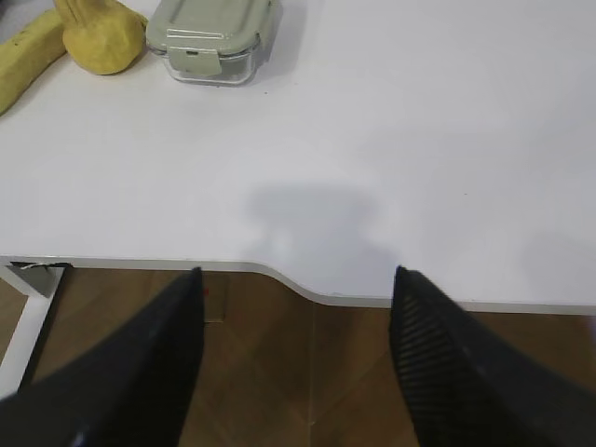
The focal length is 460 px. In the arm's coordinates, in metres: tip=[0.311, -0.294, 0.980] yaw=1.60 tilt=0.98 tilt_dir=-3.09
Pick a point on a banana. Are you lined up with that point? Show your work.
Banana: pixel (24, 61)
Spot straight below the gripper: (305, 407)
Offset right in the image ≈ -0.258 m
Offset up in the image ≈ 0.311 m
Image right, in the arm's axes = (cos(yaw), sin(yaw)) = (cos(1.60), sin(1.60)) = (-0.029, 1.000)
Image up, in the arm's axes = (-sin(yaw), cos(yaw)) = (-1.000, -0.029)
Move = offset right · image right + offset up · image up = -0.258 · (-0.029, 1.000) + 0.311 · (-1.000, -0.029) = (-0.304, -0.267) m
Target = tip + move = (0.311, -0.294) + (-0.304, -0.267) = (0.007, -0.561) m
Length of the move = √((-0.304)² + (-0.267)²) = 0.405 m
Lined up (within 0.02 m)? 0.405 ≥ 0.02, so no
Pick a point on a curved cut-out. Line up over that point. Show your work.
Curved cut-out: pixel (317, 293)
Spot straight below the gripper: (305, 407)
Offset right in the image ≈ 0.011 m
Offset up in the image ≈ 0.074 m
Image right, in the arm's axes = (cos(yaw), sin(yaw)) = (cos(1.60), sin(1.60)) = (-0.029, 1.000)
Image up, in the arm's axes = (-sin(yaw), cos(yaw)) = (-1.000, -0.029)
Move = offset right · image right + offset up · image up = 0.011 · (-0.029, 1.000) + 0.074 · (-1.000, -0.029) = (-0.074, 0.009) m
Target = tip + move = (0.311, -0.294) + (-0.074, 0.009) = (0.237, -0.285) m
Length of the move = √((-0.074)² + 0.009²) = 0.075 m
Already lined up (within 0.02 m)? 0.075 ≥ 0.02, so no
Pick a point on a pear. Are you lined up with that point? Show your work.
Pear: pixel (98, 37)
Spot straight below the gripper: (305, 407)
Offset right in the image ≈ -0.179 m
Offset up in the image ≈ 0.313 m
Image right, in the arm's axes = (cos(yaw), sin(yaw)) = (cos(1.60), sin(1.60)) = (-0.029, 1.000)
Image up, in the arm's axes = (-sin(yaw), cos(yaw)) = (-1.000, -0.029)
Move = offset right · image right + offset up · image up = -0.179 · (-0.029, 1.000) + 0.313 · (-1.000, -0.029) = (-0.308, -0.188) m
Target = tip + move = (0.311, -0.294) + (-0.308, -0.188) = (0.003, -0.482) m
Length of the move = √((-0.308)² + (-0.188)²) = 0.361 m
Lined up (within 0.02 m)? 0.361 ≥ 0.02, so no
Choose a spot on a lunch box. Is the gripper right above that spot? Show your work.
Lunch box: pixel (213, 37)
Spot straight below the gripper: (305, 407)
Offset right in the image ≈ -0.069 m
Offset up in the image ≈ 0.288 m
Image right, in the arm's axes = (cos(yaw), sin(yaw)) = (cos(1.60), sin(1.60)) = (-0.029, 1.000)
Image up, in the arm's axes = (-sin(yaw), cos(yaw)) = (-1.000, -0.029)
Move = offset right · image right + offset up · image up = -0.069 · (-0.029, 1.000) + 0.288 · (-1.000, -0.029) = (-0.286, -0.077) m
Target = tip + move = (0.311, -0.294) + (-0.286, -0.077) = (0.025, -0.371) m
Length of the move = √((-0.286)² + (-0.077)²) = 0.296 m
Lined up (within 0.02 m)? 0.296 ≥ 0.02, so no
